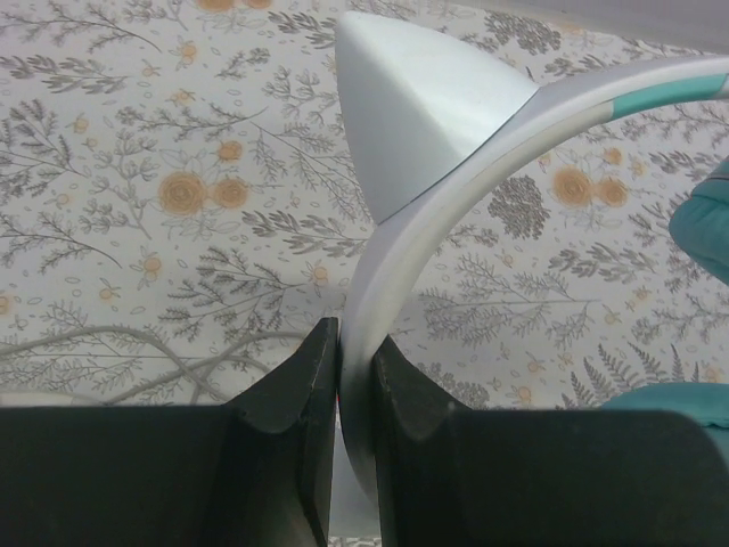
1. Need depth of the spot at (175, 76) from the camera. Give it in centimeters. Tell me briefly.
40.2 cm, roughly.
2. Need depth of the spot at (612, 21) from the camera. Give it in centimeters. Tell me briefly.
47.0 cm, roughly.
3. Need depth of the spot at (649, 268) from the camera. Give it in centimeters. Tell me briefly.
41.8 cm, roughly.
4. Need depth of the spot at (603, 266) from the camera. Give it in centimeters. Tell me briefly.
41.3 cm, roughly.
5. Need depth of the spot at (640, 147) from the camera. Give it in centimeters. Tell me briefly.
44.3 cm, roughly.
